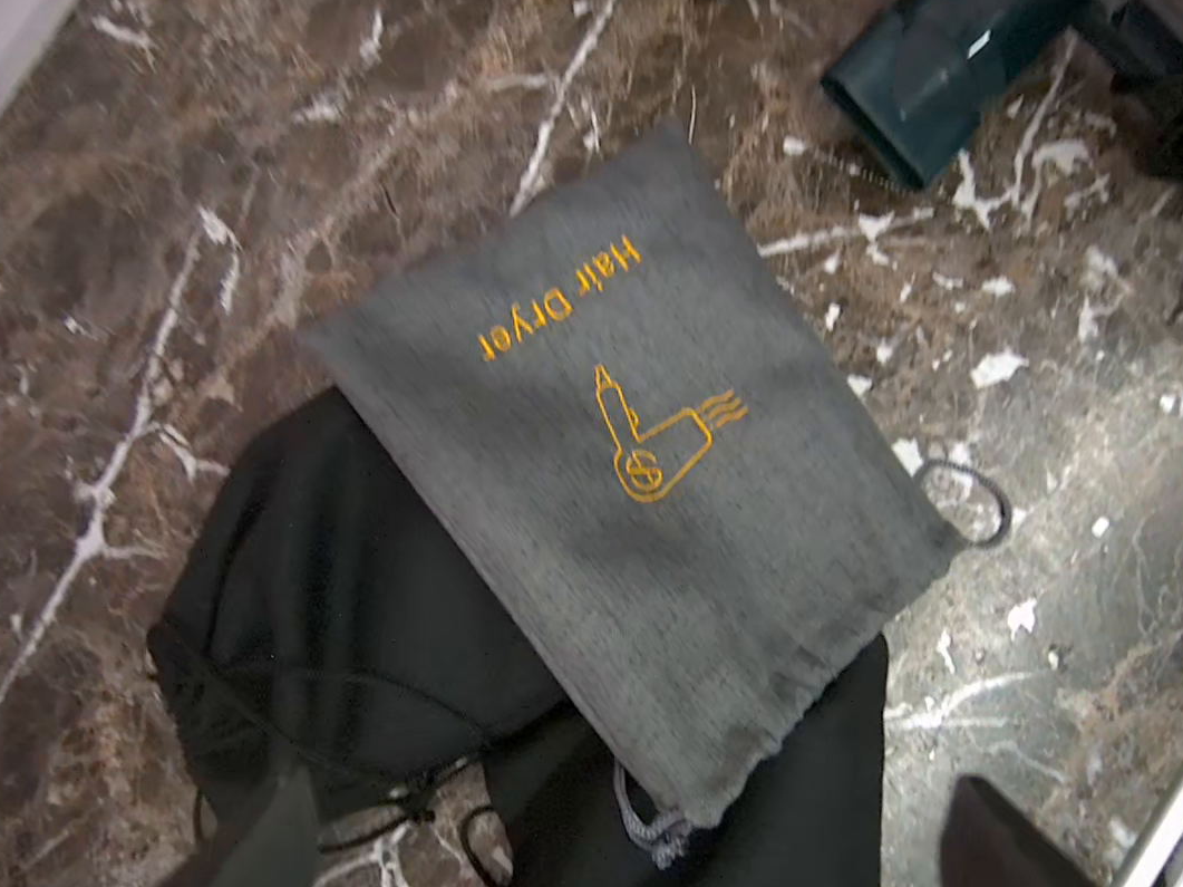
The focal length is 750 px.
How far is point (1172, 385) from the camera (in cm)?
35.9
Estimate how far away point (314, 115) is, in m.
0.421
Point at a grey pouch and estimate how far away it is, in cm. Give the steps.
Pixel: (590, 376)
Endpoints: (493, 234), (815, 696)
Apparent span = sqrt((815 - 493)^2 + (696 - 234)^2) = 563 px
Real span ≈ 23.6 cm
Depth = focal length * real span / apparent span = 750 * 23.6 / 563 = 31.4 cm
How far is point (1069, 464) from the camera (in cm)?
36.0
